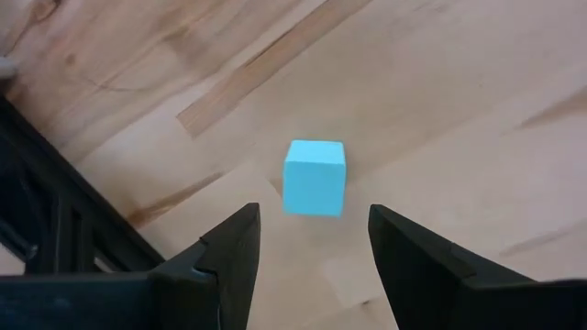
The real width of the light blue cube at (315,168) is roughly 0.029 m.
The range from the camera to the light blue cube at (315,168) is 0.142 m.
